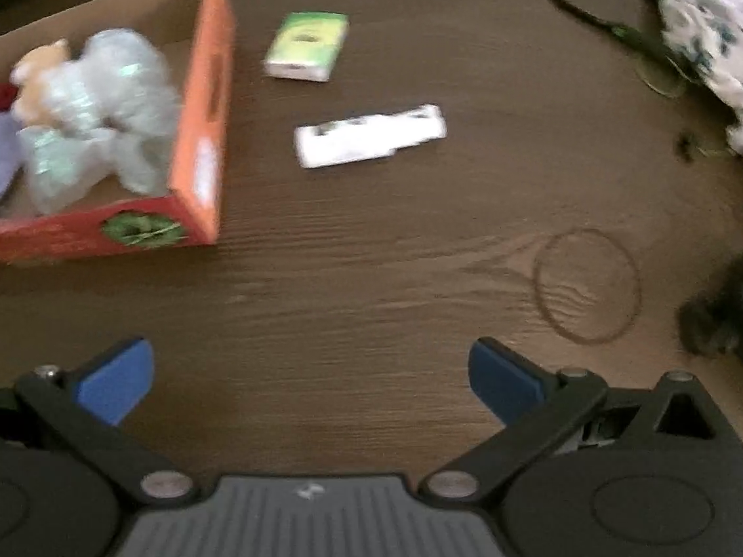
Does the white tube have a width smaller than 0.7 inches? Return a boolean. False
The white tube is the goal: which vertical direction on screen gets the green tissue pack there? down
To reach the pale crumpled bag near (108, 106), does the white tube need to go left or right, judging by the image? left
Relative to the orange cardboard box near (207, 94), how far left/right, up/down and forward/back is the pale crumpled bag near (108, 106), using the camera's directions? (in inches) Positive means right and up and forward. (-3.1, -0.1, +0.3)
